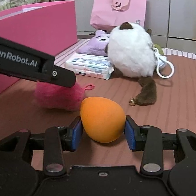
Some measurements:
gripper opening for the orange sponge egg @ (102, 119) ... 3.5 centimetres.
